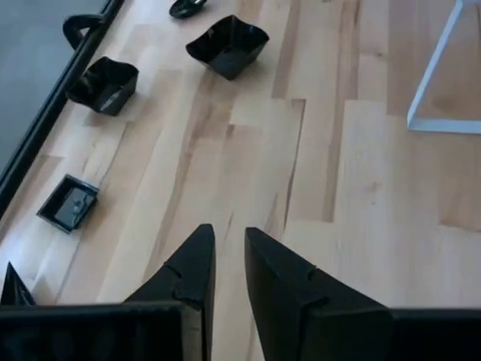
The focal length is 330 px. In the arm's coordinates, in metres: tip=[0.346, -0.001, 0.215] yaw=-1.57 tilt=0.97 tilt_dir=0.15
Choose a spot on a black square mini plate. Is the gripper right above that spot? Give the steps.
Black square mini plate: at (71, 201)
Where the gripper would land: (266, 341)
Error right in the image ≈ -0.221 m
Error up in the image ≈ 0.165 m
Image right, in the arm's axes = (cos(yaw), sin(yaw)) = (cos(-1.57), sin(-1.57)) = (0.001, -1.000)
Image up, in the arm's axes = (-sin(yaw), cos(yaw)) = (1.000, 0.001)
Move = error right × image right + error up × image up = -0.221 × (0.001, -1.000) + 0.165 × (1.000, 0.001) = (0.165, 0.221) m
Target = tip + move = (0.346, -0.001) + (0.165, 0.221) = (0.511, 0.220) m
Length of the move = √(0.165² + 0.221²) = 0.276 m
Lined up (within 0.02 m)? 0.276 ≥ 0.02, so no
